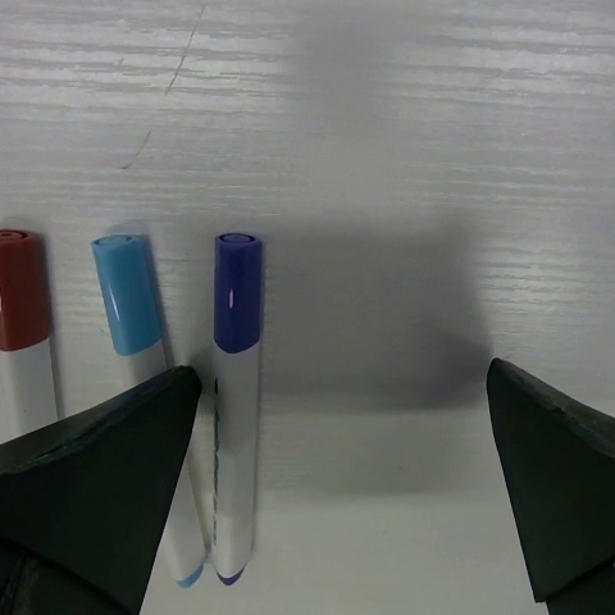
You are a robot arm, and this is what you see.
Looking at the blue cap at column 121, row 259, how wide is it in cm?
1.2
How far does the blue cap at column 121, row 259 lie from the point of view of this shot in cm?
12.9
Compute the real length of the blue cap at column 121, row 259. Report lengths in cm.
3.1
